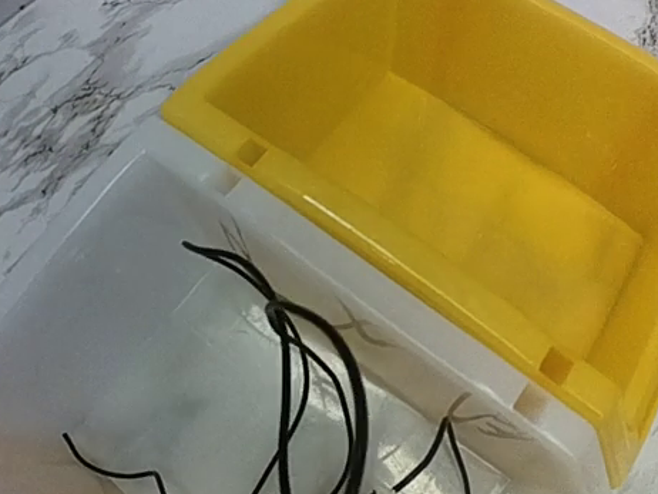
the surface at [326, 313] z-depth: 127mm
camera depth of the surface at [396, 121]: 212mm
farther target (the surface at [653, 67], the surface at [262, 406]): the surface at [262, 406]
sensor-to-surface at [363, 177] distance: 202mm
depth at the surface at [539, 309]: 176mm
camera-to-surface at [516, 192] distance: 196mm
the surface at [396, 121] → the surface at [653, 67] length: 114mm
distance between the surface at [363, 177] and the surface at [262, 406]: 102mm
